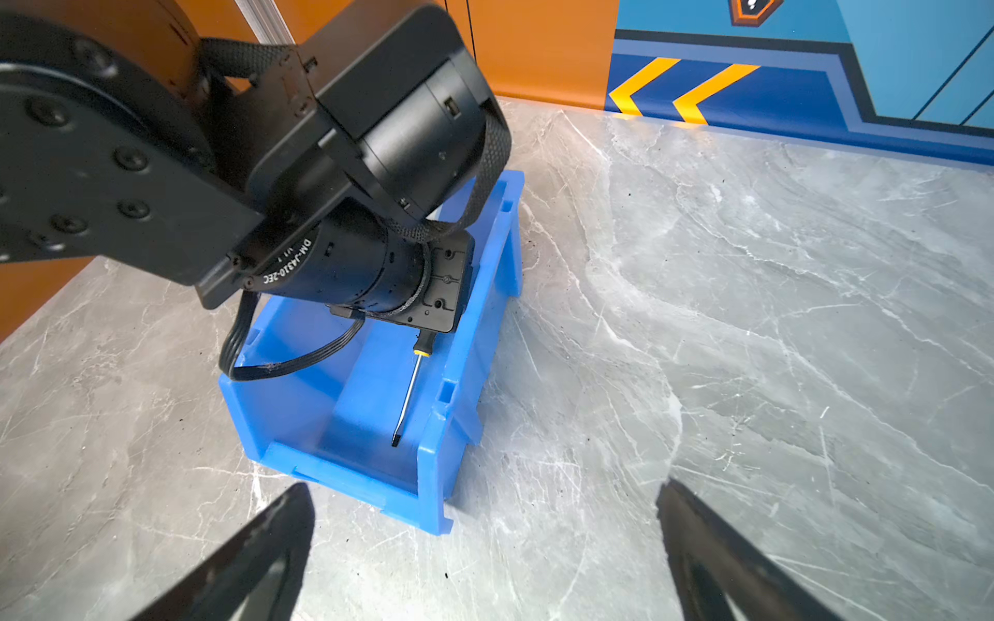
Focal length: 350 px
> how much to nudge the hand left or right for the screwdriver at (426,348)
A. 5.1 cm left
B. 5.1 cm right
A
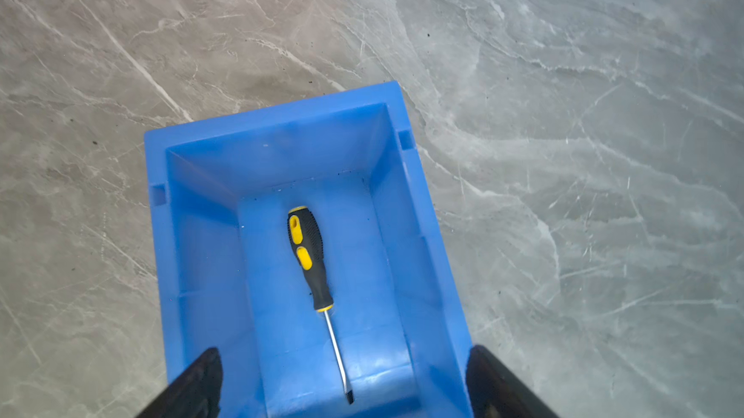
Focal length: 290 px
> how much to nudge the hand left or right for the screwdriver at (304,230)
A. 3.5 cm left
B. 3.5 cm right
A
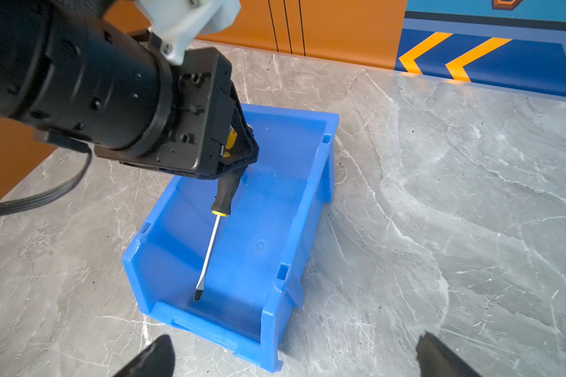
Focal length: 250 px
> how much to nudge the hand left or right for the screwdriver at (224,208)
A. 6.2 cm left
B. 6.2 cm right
A
